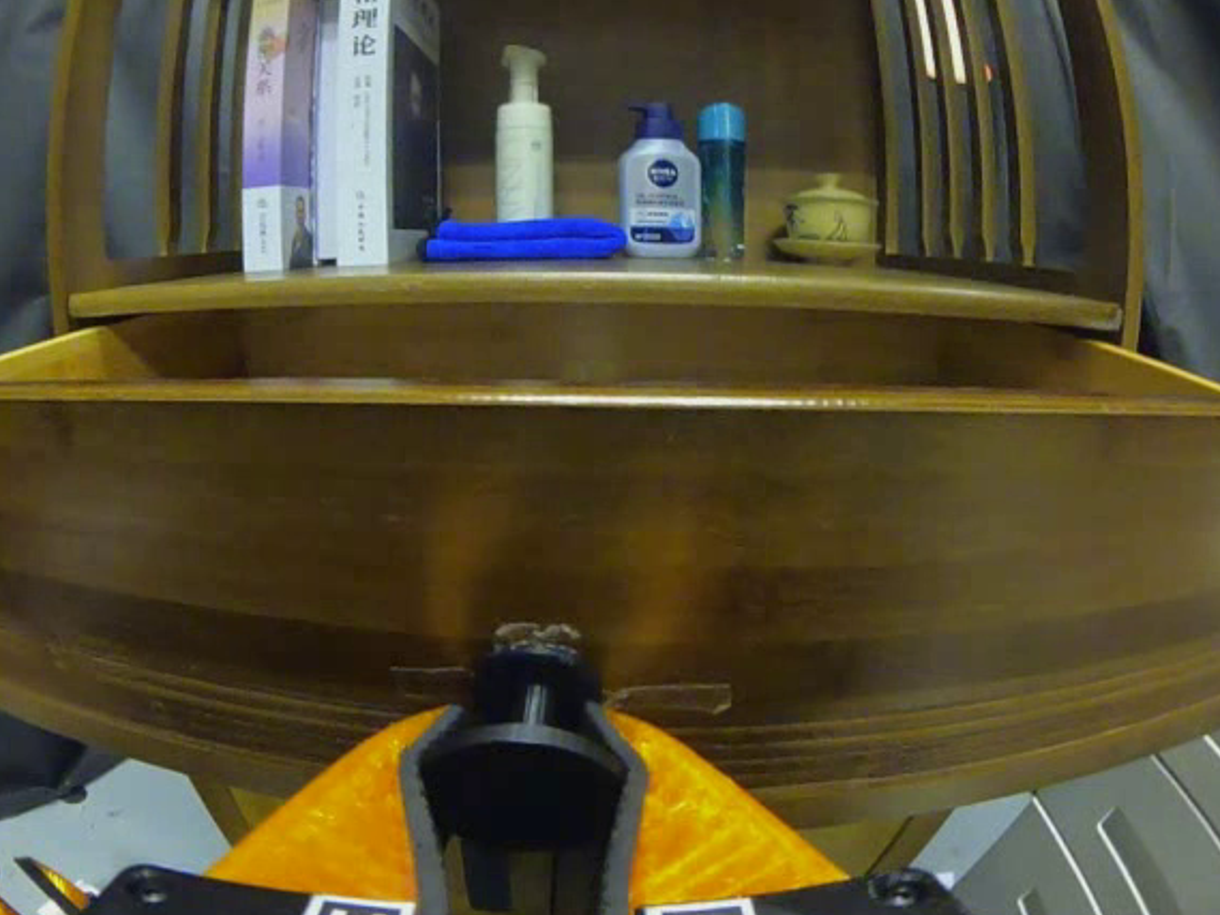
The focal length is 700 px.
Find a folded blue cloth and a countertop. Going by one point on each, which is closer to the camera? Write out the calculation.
Folded blue cloth: pixel (526, 241), depth: about 45.2 cm
Countertop: pixel (978, 292), depth: about 26.8 cm
Compare the depths: 26.8 < 45.2
Answer: countertop
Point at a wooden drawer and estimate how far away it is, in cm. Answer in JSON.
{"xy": [569, 543], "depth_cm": 14.3}
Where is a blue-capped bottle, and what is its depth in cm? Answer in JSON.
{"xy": [659, 181], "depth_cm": 47.5}
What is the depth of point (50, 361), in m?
0.262
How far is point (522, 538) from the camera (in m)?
0.144
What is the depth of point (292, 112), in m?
0.396
